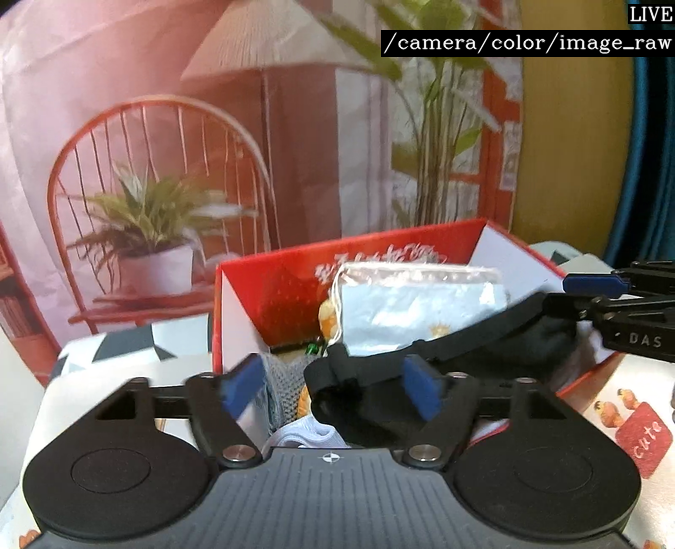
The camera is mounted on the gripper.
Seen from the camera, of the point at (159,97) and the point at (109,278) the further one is the point at (109,278).
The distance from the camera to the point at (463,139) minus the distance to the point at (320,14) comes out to 6 inches.
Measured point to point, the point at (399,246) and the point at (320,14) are 14 inches apart.
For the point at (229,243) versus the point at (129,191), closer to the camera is the point at (129,191).
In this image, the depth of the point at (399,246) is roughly 13 inches.
